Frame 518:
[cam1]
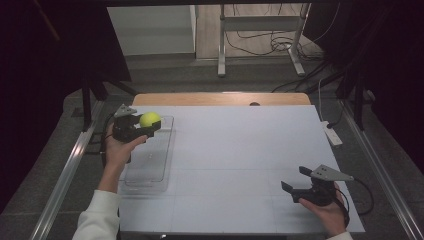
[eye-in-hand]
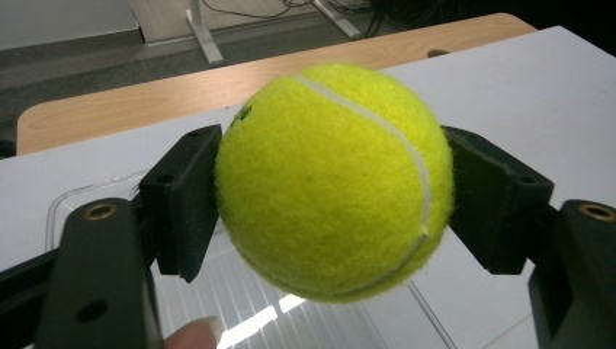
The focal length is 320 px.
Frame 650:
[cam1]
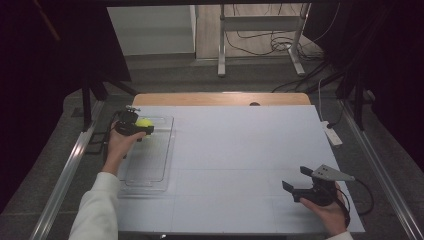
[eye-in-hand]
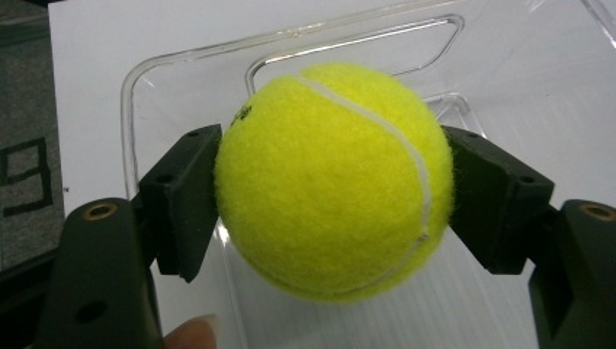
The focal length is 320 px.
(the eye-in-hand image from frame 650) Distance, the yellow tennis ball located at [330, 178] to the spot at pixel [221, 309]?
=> Approximately 9.5 centimeters.
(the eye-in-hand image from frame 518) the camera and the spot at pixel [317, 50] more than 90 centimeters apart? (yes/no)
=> No.
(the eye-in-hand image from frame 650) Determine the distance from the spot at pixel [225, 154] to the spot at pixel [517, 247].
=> Approximately 8.1 centimeters.
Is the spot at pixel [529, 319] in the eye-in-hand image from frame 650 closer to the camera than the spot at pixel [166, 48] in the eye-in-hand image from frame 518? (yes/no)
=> Yes.
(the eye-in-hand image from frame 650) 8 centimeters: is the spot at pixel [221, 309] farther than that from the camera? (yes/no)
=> Yes.
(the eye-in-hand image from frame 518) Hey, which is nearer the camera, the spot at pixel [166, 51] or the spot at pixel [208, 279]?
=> The spot at pixel [208, 279].
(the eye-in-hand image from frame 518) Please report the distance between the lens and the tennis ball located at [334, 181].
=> Approximately 7.3 centimeters.
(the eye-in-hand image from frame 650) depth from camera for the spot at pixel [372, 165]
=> Approximately 7.3 centimeters.
